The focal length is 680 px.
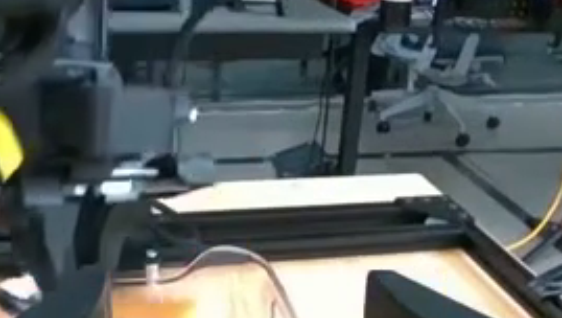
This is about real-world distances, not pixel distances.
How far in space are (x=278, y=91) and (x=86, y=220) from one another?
3.334 metres

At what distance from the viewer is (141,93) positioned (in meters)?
0.326

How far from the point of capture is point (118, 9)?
97.1 cm

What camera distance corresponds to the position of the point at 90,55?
1.147 feet

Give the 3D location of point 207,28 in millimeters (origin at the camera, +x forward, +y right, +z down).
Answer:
(961, -106, -186)

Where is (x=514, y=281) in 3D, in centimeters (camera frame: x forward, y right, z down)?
(61.7, 20.1, 10.7)

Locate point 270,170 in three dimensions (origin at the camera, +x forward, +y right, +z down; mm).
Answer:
(2881, -53, 49)

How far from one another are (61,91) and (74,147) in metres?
0.029

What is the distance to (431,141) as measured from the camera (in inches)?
135.30

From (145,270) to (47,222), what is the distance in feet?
0.884

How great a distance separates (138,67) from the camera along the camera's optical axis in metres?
0.936

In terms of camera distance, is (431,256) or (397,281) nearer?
(397,281)

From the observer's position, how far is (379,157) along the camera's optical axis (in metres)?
3.209

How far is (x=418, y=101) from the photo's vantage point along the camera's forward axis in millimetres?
3498

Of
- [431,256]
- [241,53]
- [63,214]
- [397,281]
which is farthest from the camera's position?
[241,53]

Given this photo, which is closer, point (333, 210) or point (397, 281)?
point (397, 281)

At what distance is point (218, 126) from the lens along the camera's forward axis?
10.991 ft

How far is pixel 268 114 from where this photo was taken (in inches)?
140.02

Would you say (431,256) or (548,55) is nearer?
(431,256)

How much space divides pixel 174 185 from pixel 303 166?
243.7 cm

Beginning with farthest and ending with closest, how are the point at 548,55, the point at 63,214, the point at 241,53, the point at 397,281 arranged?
1. the point at 548,55
2. the point at 241,53
3. the point at 63,214
4. the point at 397,281

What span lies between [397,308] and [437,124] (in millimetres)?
3591

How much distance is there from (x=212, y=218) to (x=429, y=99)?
2954 mm
